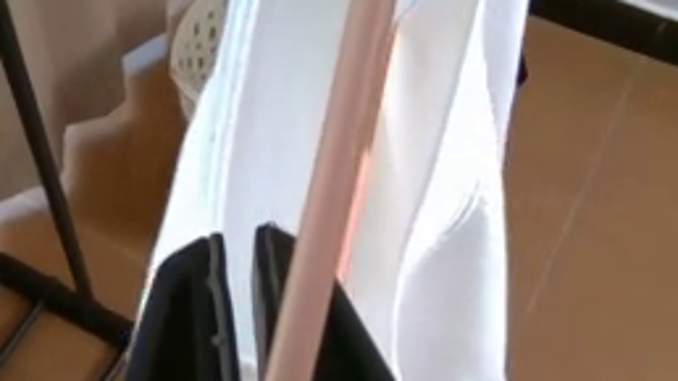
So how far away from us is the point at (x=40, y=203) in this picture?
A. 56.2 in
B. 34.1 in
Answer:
A
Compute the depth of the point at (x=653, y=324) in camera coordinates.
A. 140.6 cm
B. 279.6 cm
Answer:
A
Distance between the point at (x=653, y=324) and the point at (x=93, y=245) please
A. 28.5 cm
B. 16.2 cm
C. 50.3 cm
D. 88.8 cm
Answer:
D
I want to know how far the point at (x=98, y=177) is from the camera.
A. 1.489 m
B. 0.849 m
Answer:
A
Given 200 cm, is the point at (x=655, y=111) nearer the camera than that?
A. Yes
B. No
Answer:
A
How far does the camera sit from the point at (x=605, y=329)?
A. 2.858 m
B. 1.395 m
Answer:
B
